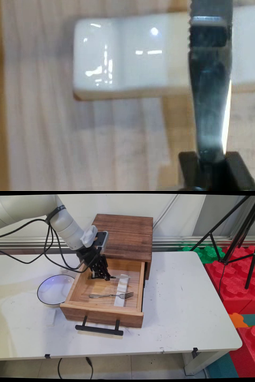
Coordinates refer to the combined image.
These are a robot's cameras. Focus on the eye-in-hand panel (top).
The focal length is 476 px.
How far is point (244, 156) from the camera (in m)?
0.254
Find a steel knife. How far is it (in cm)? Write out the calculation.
Position in the image: (212, 65)
Endpoints: (189, 36), (231, 37)
Span in pixels = √((231 − 189)² + (37 − 36)²) = 42 px
Actual span ≈ 1.4 cm
Depth = focal length × actual span ÷ span in pixels = 476 × 1.4 ÷ 42 = 15.9 cm
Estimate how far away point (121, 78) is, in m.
0.247
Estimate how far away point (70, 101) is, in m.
0.271
